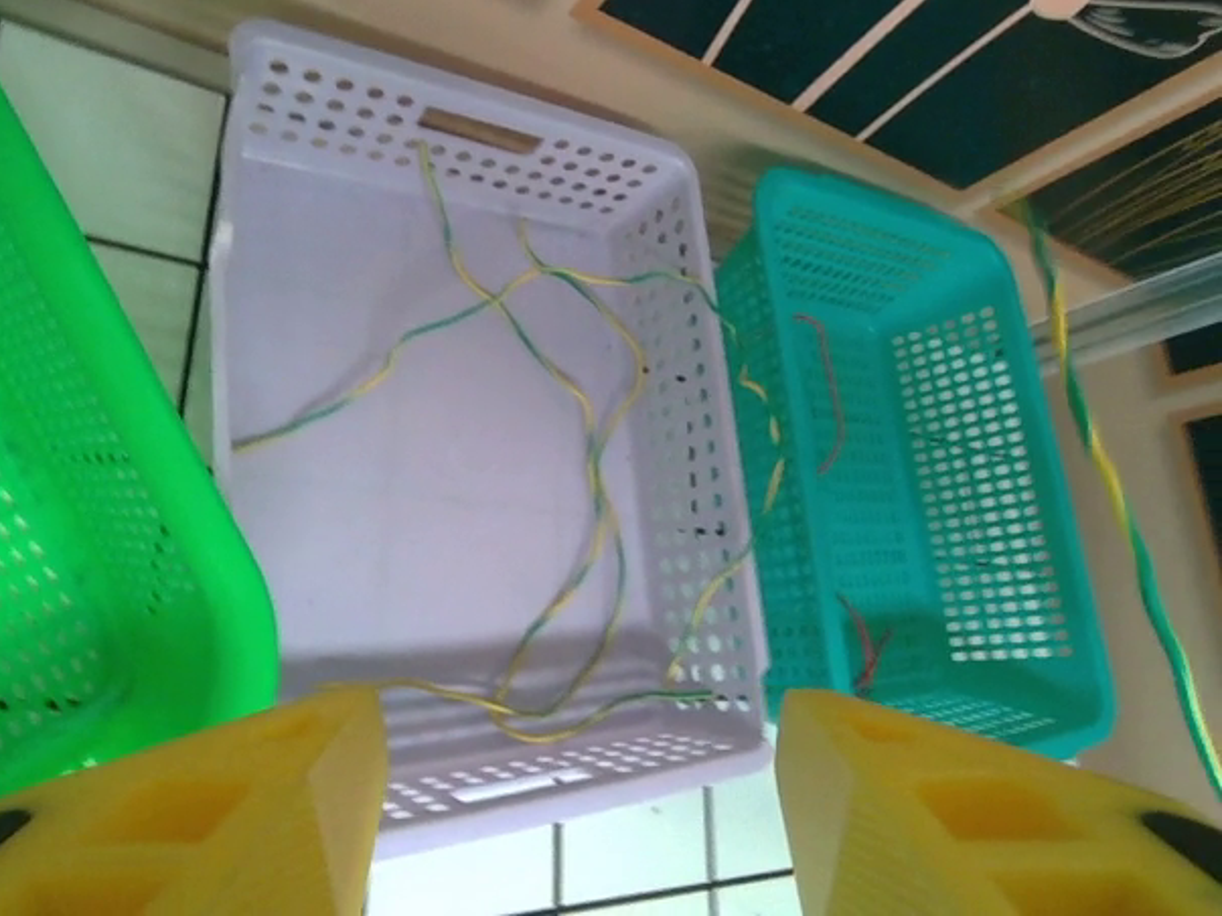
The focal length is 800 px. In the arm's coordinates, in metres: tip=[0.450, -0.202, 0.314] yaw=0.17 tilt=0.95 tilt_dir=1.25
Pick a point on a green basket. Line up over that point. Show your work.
Green basket: pixel (98, 606)
Going straight down, the gripper lands at: (177, 718)
Gap right in the image ≈ -0.036 m
Gap up in the image ≈ 0.043 m
Image right, in the arm's axes = (cos(yaw), sin(yaw)) = (cos(0.17), sin(0.17)) = (0.986, 0.169)
Image up, in the arm's axes = (-sin(yaw), cos(yaw)) = (-0.169, 0.986)
Move = gap right × image right + gap up × image up = -0.036 × (0.986, 0.169) + 0.043 × (-0.169, 0.986) = (-0.043, 0.036) m
Target = tip + move = (0.450, -0.202) + (-0.043, 0.036) = (0.407, -0.166) m
Distance to move = √((-0.043)² + 0.036²) = 0.056 m
Lined up before the move (within 0.02 m)? 0.056 ≥ 0.02, so no
